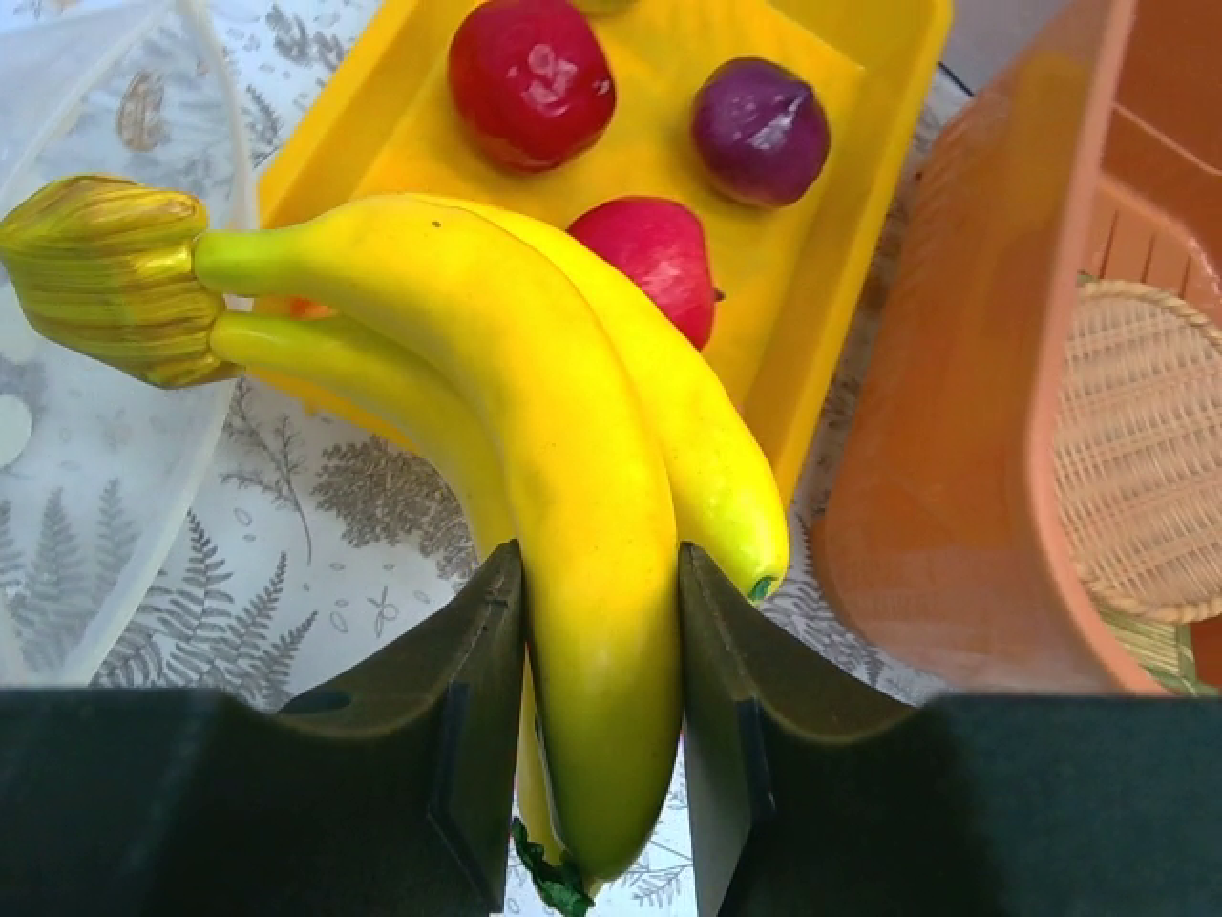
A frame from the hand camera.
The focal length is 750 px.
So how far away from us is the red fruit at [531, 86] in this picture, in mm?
I'd estimate 319 mm.
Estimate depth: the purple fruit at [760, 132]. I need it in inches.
It's roughly 14.4 in from the lens.
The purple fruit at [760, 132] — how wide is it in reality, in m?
0.073 m, roughly.
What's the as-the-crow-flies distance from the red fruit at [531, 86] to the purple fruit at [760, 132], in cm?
About 11.8 cm apart.
